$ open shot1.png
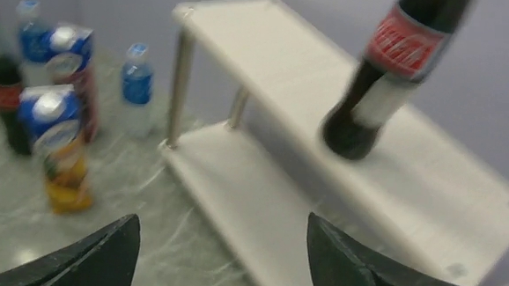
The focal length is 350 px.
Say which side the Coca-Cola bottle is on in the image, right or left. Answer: right
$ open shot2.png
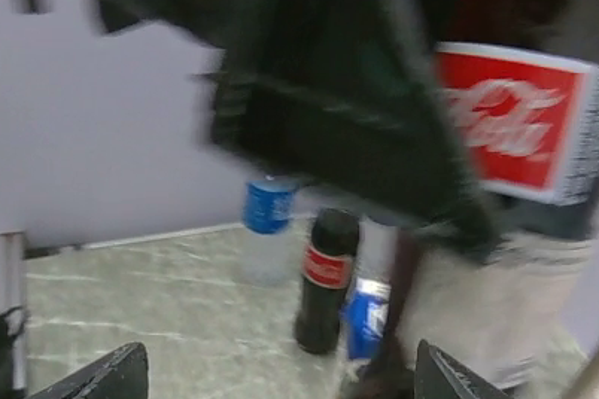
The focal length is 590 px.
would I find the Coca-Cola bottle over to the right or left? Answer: right
